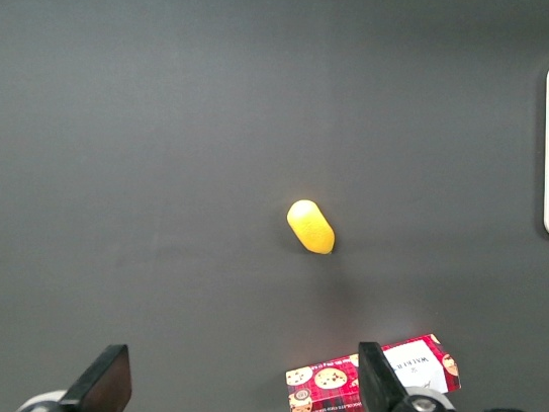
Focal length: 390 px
Input: Need depth of the surface at (93, 159) from the camera. Answer in a sentence.
Output: It's roughly 55.4 cm from the lens.
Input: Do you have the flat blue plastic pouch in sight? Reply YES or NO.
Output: NO.
